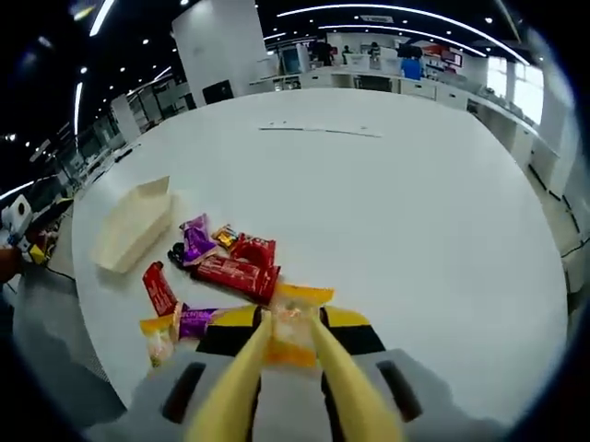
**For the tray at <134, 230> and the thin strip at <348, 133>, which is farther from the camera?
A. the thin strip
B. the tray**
A.

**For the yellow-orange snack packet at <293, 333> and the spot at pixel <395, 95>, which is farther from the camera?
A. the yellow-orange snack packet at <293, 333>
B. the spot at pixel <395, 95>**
B.

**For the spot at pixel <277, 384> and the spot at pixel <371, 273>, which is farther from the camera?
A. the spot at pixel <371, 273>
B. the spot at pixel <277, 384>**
A.

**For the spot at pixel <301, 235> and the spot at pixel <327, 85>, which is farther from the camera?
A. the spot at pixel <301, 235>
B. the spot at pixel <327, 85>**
B.

